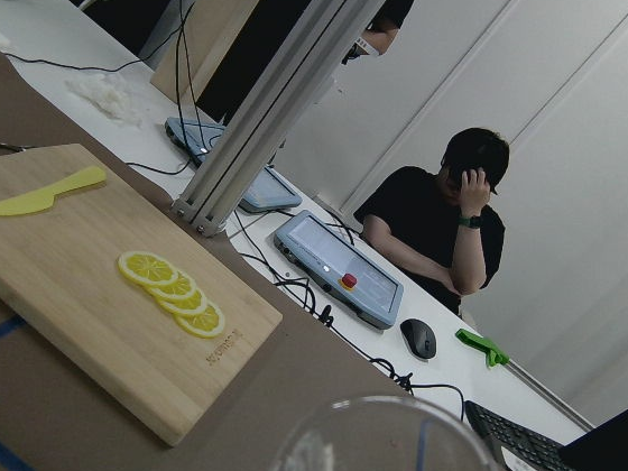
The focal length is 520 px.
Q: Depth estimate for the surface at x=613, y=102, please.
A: Around 2.21 m.
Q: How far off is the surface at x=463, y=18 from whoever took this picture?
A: Around 2.26 m.
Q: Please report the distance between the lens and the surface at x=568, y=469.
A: Around 0.99 m.
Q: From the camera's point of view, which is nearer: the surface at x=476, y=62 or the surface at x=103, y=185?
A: The surface at x=103, y=185.
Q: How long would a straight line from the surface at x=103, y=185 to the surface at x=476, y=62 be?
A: Around 2.08 m.
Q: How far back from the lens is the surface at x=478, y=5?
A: Around 2.24 m.
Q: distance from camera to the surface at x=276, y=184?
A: Around 1.21 m.
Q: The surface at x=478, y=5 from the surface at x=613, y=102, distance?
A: Around 0.73 m.
